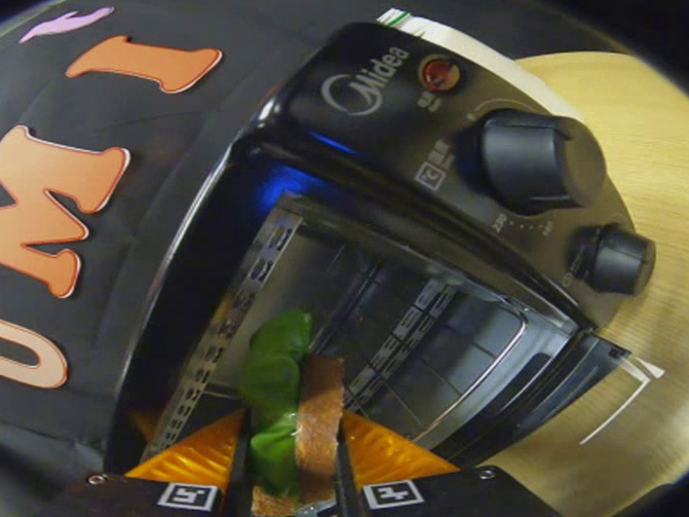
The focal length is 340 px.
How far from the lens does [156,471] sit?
0.215 feet

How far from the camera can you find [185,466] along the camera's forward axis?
7.2 centimetres

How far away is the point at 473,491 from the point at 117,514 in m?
0.08

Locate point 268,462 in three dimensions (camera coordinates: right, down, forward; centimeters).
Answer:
(-2.3, 7.6, 8.9)

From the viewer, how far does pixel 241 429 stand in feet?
0.34

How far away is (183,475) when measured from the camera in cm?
6.7

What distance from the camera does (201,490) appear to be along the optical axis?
0.06 metres

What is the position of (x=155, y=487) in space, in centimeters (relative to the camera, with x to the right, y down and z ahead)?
(-4.3, 6.2, 5.2)

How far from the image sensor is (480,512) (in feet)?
0.16

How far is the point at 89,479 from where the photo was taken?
0.05 metres

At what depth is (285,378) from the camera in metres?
0.11

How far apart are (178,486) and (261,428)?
45mm

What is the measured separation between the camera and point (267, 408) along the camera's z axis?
102 mm

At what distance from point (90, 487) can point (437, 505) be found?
0.277ft

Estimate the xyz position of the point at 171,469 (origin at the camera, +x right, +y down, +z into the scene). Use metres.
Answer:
(-0.048, 0.069, 0.069)
